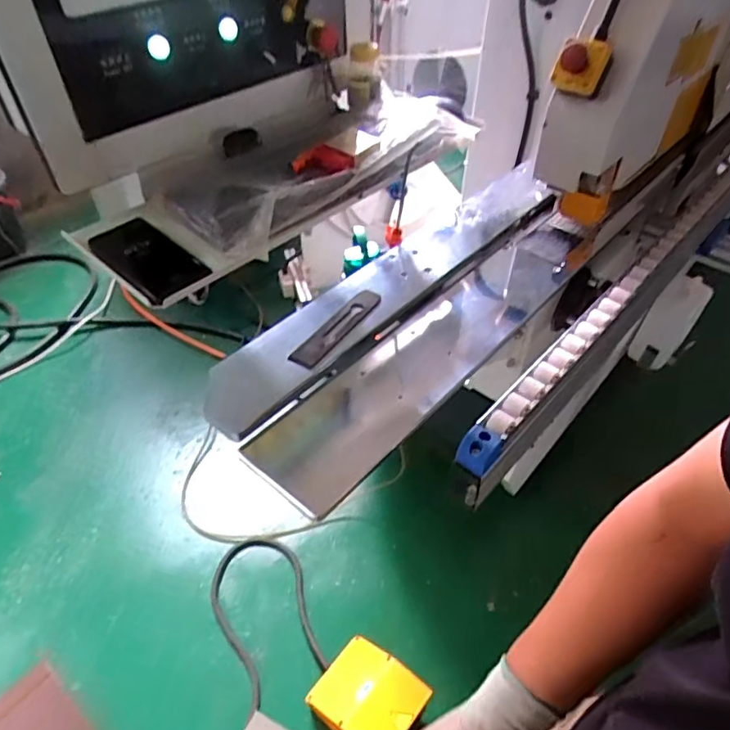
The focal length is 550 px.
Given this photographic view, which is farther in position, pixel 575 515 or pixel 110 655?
pixel 575 515

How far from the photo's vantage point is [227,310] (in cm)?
215.8

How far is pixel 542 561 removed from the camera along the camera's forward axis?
146.2 cm

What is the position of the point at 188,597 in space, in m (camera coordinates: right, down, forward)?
(-0.472, 0.621, 1.480)

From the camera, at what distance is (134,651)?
139.2cm

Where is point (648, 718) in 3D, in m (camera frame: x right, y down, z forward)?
(0.162, 0.202, 0.316)

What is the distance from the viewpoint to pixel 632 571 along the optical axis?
1.390 feet

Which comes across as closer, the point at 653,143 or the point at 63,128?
the point at 63,128

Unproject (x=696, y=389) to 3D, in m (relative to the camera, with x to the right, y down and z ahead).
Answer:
(1.106, 0.083, 1.843)

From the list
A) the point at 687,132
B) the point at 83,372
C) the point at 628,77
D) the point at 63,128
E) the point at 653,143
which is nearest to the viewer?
the point at 63,128

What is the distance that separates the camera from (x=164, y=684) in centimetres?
138.3

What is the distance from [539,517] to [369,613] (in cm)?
55.6

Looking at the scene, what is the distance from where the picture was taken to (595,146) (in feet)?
3.436

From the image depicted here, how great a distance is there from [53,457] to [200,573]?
2.187 feet

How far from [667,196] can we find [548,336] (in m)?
0.554

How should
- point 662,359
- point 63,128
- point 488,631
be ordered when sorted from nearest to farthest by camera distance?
point 63,128 → point 488,631 → point 662,359

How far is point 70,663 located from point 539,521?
49.36 inches

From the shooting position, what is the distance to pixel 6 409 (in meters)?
1.896

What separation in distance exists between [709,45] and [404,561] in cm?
137.9

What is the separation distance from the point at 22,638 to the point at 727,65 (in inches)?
84.62

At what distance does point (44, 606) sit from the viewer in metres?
1.367

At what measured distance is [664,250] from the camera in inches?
38.57

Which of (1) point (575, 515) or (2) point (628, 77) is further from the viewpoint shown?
(1) point (575, 515)
